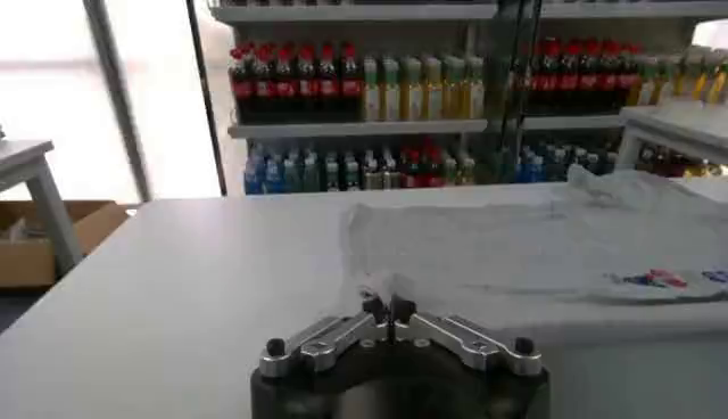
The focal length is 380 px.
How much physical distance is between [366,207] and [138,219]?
1.027 feet

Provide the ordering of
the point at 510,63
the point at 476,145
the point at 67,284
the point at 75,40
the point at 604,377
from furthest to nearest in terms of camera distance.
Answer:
the point at 75,40, the point at 476,145, the point at 510,63, the point at 67,284, the point at 604,377

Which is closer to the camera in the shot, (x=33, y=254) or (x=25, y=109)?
(x=33, y=254)

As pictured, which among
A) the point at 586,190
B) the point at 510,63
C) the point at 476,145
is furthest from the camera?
the point at 476,145

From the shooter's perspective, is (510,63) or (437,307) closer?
(437,307)

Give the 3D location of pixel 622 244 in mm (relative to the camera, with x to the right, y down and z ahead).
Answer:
(300, 35, 434)

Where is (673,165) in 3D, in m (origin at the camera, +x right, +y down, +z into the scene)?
(1.194, -0.188, 1.440)

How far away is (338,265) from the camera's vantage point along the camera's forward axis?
40.4 centimetres

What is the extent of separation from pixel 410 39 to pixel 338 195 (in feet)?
3.865

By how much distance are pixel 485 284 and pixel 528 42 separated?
0.992 m

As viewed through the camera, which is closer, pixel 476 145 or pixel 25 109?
pixel 476 145

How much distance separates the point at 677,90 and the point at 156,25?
2.110 m

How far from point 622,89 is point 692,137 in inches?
18.13

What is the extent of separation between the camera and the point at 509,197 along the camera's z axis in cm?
55.9

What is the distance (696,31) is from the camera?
1.569 metres

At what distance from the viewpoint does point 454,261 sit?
0.404 m

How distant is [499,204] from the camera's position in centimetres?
53.7

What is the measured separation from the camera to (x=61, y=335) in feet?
1.036

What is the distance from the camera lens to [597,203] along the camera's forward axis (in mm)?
533

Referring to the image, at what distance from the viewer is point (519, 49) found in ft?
3.631

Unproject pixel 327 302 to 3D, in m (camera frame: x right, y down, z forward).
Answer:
(-0.036, 0.082, 0.351)

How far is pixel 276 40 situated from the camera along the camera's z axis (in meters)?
1.463

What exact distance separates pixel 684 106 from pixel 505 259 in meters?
1.054
